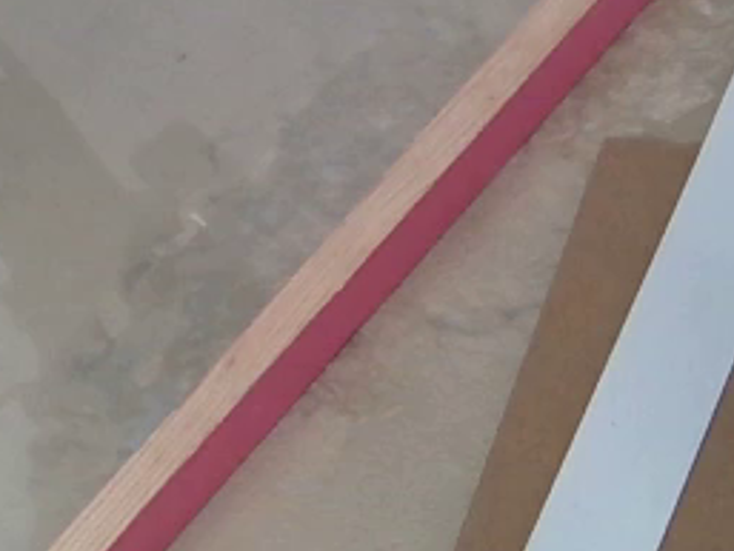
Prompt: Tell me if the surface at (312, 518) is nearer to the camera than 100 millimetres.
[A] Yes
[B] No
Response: B

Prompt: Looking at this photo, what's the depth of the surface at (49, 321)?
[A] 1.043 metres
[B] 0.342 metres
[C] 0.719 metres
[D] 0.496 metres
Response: B

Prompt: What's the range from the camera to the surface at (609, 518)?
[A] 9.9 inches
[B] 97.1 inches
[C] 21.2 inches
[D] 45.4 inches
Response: A

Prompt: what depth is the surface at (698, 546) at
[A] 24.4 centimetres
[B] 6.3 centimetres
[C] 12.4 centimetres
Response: A

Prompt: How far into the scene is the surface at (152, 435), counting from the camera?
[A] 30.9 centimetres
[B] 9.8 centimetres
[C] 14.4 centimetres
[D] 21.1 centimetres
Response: A

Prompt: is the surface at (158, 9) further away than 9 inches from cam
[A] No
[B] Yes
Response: B

